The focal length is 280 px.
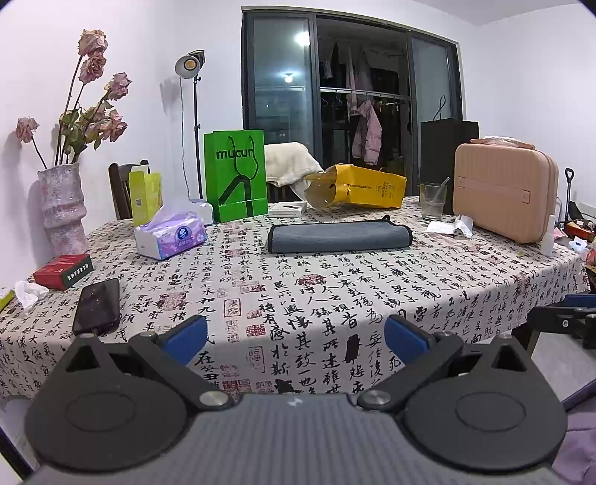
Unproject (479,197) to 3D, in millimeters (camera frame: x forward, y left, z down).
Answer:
(629, -497, -137)

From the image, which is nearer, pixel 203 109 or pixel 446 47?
pixel 203 109

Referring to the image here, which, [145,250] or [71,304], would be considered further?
[145,250]

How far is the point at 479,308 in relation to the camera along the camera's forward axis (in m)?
0.37

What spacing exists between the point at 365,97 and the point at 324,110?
0.56 metres

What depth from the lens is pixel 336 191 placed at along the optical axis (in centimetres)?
74.2

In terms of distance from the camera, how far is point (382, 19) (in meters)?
1.95

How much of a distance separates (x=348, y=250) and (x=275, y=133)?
2.07 m

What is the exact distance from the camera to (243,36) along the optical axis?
1.86 meters

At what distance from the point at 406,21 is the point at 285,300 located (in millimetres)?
3092

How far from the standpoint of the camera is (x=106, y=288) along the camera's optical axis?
0.38 m

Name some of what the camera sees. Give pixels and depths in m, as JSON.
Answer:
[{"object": "black phone", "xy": [97, 305], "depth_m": 0.324}, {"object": "grey towel", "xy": [340, 235], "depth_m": 0.550}, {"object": "calligraphy-print cloth", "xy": [316, 290], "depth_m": 0.395}]

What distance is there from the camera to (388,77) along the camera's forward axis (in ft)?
11.49

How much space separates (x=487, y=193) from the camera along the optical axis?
1.971 feet

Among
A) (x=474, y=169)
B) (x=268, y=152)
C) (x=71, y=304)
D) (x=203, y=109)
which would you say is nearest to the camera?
(x=71, y=304)

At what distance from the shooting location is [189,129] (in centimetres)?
181.7

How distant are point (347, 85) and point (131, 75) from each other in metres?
2.87

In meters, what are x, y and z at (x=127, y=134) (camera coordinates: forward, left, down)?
(1.105, 0.831, -0.563)
